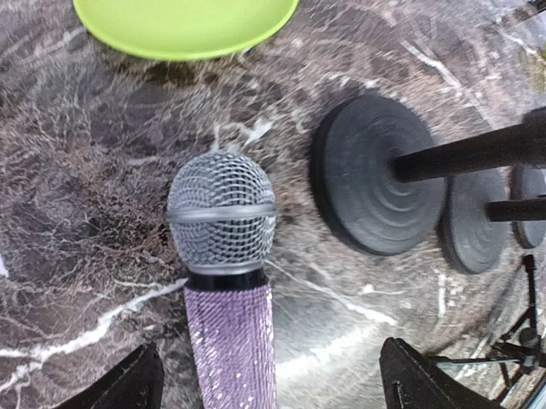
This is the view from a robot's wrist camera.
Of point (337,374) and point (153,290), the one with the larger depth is point (337,374).
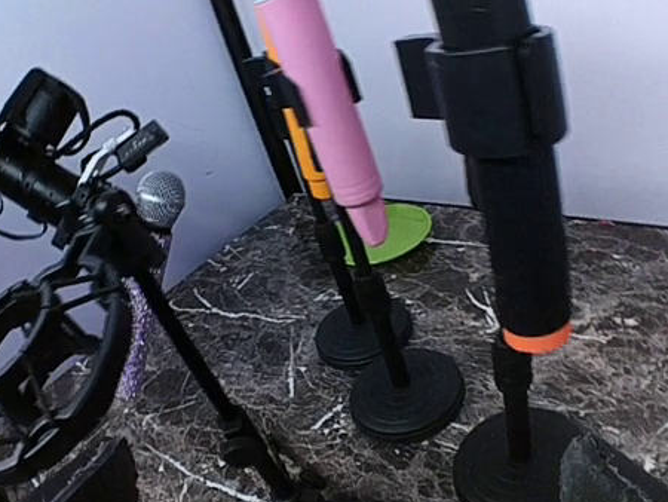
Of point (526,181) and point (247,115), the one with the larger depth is point (247,115).
